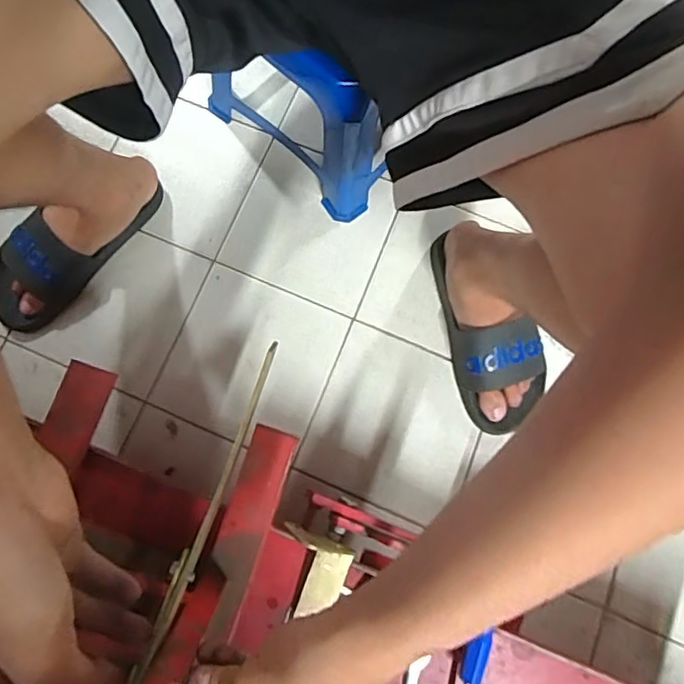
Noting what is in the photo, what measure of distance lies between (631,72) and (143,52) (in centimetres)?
30.2

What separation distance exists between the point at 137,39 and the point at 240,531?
390 millimetres

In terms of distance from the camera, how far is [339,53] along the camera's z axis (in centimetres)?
41.3

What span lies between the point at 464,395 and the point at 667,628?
13.24 inches

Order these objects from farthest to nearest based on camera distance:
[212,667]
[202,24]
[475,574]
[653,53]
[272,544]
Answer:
[272,544] > [202,24] > [212,667] > [653,53] > [475,574]

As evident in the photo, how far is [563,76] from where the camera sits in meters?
0.305

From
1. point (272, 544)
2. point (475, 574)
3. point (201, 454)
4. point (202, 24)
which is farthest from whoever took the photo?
point (201, 454)

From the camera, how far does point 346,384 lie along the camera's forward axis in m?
0.723

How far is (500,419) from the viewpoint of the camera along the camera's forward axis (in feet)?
2.348

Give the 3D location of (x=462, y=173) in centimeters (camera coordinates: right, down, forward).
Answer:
(8.4, -12.0, 38.9)

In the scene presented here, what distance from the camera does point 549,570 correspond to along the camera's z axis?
23.8 centimetres

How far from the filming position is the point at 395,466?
0.707m

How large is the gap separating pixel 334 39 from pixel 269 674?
40.8 centimetres

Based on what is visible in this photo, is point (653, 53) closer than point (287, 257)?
Yes

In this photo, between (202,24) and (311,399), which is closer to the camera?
(202,24)

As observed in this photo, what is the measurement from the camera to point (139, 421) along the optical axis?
691 mm

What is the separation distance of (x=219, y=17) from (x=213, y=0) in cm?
1.3

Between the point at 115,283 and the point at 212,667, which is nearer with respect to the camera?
the point at 212,667

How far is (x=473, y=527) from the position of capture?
0.833 ft

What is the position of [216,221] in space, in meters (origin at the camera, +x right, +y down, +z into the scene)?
(-0.172, -0.166, 0.738)

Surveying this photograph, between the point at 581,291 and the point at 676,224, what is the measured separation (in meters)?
0.064

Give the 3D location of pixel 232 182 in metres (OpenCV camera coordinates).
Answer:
(-0.153, -0.222, 0.746)

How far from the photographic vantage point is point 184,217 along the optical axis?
2.408 feet
